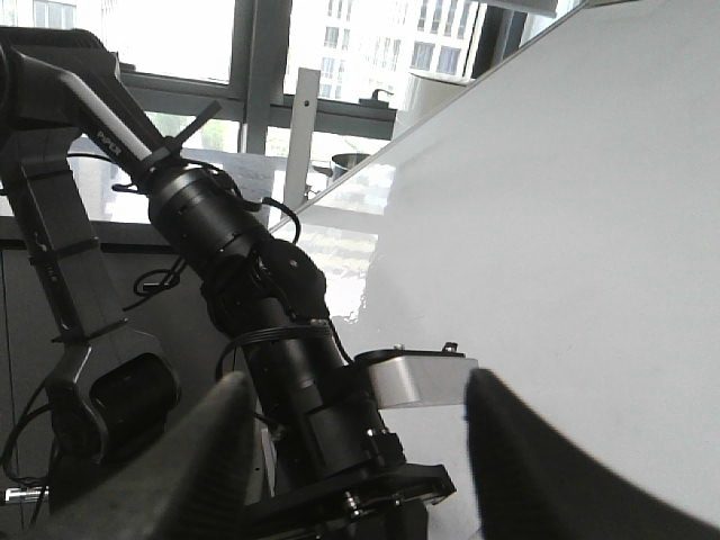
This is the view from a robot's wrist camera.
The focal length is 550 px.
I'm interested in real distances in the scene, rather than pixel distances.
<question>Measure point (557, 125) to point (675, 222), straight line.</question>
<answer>I get 24.2 centimetres.</answer>
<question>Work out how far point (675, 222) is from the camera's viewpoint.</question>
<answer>Approximately 47.5 centimetres.</answer>
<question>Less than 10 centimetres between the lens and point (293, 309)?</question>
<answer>no</answer>
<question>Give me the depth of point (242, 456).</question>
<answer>It's 10.5 centimetres away.</answer>
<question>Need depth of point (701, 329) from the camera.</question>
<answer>Maybe 39.7 centimetres.</answer>
